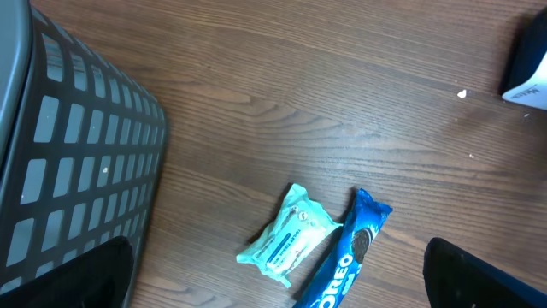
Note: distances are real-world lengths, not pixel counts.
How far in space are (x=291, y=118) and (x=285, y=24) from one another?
13.2cm

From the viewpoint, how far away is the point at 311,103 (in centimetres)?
38.8

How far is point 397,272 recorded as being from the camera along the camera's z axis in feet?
1.27

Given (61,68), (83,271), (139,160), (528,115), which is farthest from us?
(528,115)

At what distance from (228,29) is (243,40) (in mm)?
26

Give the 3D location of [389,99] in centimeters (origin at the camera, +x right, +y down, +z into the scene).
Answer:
(15.8, -7.7, 38.4)

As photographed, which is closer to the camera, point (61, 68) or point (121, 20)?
point (61, 68)

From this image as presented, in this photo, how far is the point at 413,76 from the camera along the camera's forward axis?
38.2cm

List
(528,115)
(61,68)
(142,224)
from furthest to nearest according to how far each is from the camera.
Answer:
(528,115) > (142,224) > (61,68)

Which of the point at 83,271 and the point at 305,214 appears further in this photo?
the point at 305,214

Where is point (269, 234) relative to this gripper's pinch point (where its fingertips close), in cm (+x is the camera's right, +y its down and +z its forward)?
(-0.6, 7.0, 26.5)

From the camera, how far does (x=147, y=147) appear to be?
312mm

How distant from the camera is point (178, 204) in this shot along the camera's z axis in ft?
1.30

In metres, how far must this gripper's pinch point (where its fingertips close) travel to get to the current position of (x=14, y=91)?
0.15

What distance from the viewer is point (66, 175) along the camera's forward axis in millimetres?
189

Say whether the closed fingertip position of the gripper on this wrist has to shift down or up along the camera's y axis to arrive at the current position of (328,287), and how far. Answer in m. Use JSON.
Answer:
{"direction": "down", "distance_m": 0.132}

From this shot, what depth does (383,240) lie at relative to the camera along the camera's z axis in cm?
38.7

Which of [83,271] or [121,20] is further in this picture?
[121,20]

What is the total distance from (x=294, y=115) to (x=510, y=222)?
1.096ft

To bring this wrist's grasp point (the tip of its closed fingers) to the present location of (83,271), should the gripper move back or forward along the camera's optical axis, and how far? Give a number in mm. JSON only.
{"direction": "back", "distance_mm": 25}

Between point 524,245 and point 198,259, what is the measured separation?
455 millimetres

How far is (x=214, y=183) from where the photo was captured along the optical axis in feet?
1.29

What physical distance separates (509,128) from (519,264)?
18.9 centimetres

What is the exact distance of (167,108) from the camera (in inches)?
15.56

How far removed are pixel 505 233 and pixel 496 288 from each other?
1.387 ft

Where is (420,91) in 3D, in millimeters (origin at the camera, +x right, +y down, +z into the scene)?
(201, -87, 382)

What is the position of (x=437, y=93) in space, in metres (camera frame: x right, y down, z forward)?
(0.224, -0.085, 0.381)
